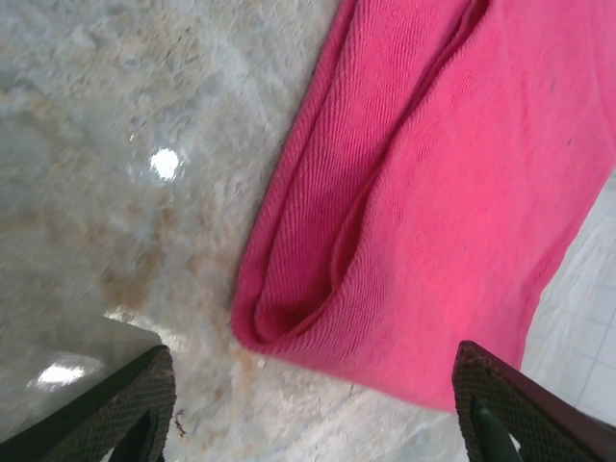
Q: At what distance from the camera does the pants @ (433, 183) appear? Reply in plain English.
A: Its depth is about 0.15 m.
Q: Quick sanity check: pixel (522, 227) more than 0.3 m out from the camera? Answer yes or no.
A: no
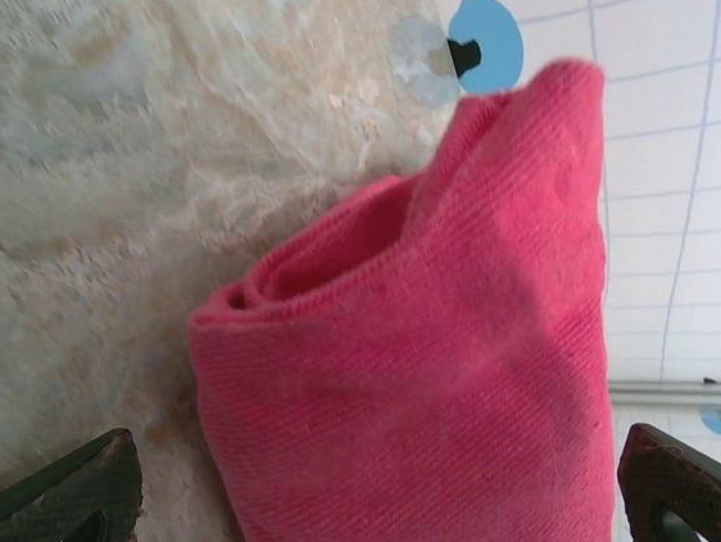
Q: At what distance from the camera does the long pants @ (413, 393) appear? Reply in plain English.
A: Its depth is about 0.10 m.
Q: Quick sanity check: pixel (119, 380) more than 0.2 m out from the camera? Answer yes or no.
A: no
